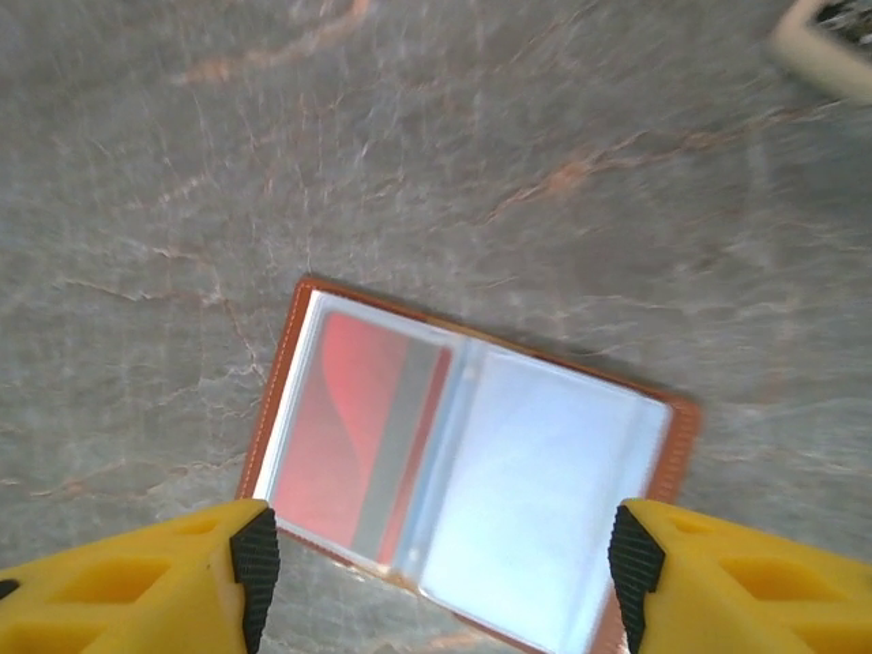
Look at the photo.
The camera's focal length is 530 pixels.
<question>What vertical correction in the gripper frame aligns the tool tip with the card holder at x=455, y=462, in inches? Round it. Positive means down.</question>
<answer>2</answer>
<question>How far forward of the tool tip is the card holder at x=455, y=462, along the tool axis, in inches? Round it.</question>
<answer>3</answer>
